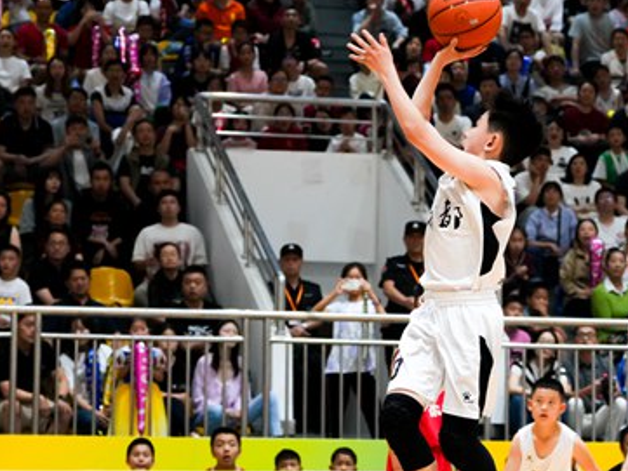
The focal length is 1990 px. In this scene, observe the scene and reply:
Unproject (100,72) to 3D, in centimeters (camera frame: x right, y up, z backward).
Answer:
(-202, 155, -1911)

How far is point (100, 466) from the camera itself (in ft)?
46.3

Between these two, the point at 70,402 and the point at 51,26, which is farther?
the point at 51,26

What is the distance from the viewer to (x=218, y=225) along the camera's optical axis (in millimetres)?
17730

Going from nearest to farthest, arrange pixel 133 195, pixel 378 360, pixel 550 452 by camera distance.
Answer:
pixel 550 452 < pixel 378 360 < pixel 133 195

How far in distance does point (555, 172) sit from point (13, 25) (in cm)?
554

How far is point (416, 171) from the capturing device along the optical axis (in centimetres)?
1812

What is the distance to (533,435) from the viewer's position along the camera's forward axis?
12.4 meters

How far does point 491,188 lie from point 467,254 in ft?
1.25

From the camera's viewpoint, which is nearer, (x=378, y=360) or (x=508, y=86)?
(x=378, y=360)

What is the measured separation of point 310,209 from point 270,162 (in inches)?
22.9

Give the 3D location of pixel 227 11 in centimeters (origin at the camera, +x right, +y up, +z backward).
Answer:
(-90, 232, -2072)

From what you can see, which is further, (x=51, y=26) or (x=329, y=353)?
(x=51, y=26)

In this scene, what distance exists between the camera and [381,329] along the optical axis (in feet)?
49.5

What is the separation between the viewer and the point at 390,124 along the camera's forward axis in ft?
62.5

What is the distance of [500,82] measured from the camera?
66.4 ft

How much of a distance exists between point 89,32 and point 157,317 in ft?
19.3

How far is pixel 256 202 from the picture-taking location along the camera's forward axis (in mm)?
18547

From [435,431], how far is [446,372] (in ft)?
0.95

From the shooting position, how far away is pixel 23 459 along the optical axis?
46.0ft

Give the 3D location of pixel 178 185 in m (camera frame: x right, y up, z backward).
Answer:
(-1.21, 0.45, -18.02)

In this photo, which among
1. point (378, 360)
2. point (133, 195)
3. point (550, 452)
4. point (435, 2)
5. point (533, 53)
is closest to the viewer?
point (435, 2)

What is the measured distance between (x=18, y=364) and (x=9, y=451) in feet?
2.18
